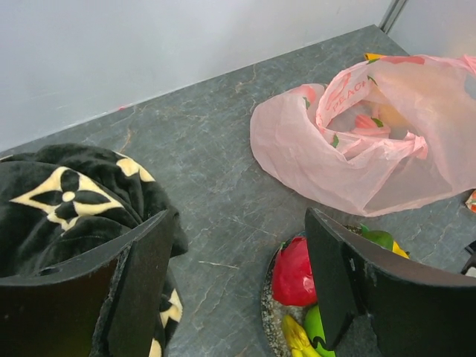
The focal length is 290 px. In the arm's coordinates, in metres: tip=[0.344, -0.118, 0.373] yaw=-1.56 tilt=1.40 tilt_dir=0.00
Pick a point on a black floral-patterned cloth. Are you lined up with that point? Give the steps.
Black floral-patterned cloth: at (73, 197)
Where the gripper would land, going straight down: (227, 305)
Offset right in the picture ≈ -0.238 m
Offset up in the picture ≈ 0.138 m
Picture right, in the arm's axes = (cos(yaw), sin(yaw)) = (cos(-1.56), sin(-1.56)) = (0.011, -1.000)
Picture up, in the arm's axes = (-sin(yaw), cos(yaw)) = (1.000, 0.011)
Move = offset right * picture right + offset up * picture up = -0.238 * (0.011, -1.000) + 0.138 * (1.000, 0.011) = (0.135, 0.240) m
Target = tip + move = (0.344, -0.118) + (0.135, 0.240) = (0.479, 0.122) m
Length of the move = sqrt(0.135^2 + 0.240^2) = 0.275 m
Lined up (within 0.02 m)? 0.275 >= 0.02, so no
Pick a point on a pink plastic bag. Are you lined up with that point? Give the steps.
Pink plastic bag: at (379, 144)
Where the gripper would land, going straight down: (227, 305)
Offset right in the picture ≈ 0.174 m
Offset up in the picture ≈ 0.151 m
Picture right, in the arm's axes = (cos(yaw), sin(yaw)) = (cos(-1.56), sin(-1.56)) = (0.011, -1.000)
Picture up, in the arm's axes = (-sin(yaw), cos(yaw)) = (1.000, 0.011)
Move = offset right * picture right + offset up * picture up = 0.174 * (0.011, -1.000) + 0.151 * (1.000, 0.011) = (0.153, -0.172) m
Target = tip + move = (0.344, -0.118) + (0.153, -0.172) = (0.497, -0.290) m
Length of the move = sqrt(0.153^2 + (-0.172)^2) = 0.230 m
Lined up (within 0.02 m)? 0.230 >= 0.02, so no
